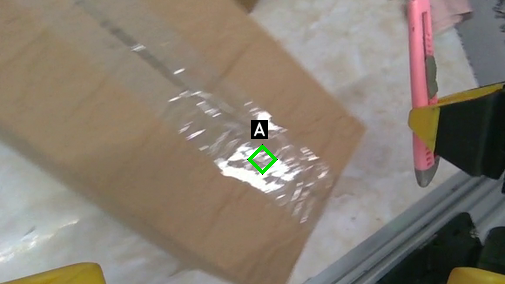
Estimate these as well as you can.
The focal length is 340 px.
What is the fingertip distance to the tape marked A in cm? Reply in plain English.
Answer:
The gap between the jaw tips and the tape marked A is about 11.2 cm.
